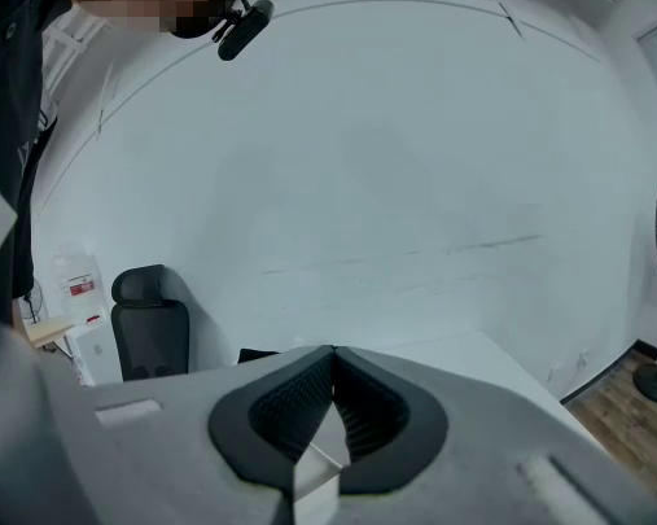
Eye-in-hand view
Estimate the distance from the camera to pixel x=511, y=311. Answer in m.
0.54

Say the depth of pixel x=189, y=103. Answer in m.
0.57

When you look at this picture and think about how far things are from the camera, which would you say is nearer, pixel x=441, y=158 or pixel x=154, y=276?
pixel x=441, y=158

Straight-line distance, pixel x=414, y=276 to pixel x=189, y=103 in m?
1.09

What's the 3D distance pixel x=319, y=93 to pixel x=154, y=276 in m?
0.90

For this image, determine the depth of pixel x=319, y=93. Answer in m.
0.51

From pixel x=441, y=158, how far is pixel x=183, y=206 in m?
0.92

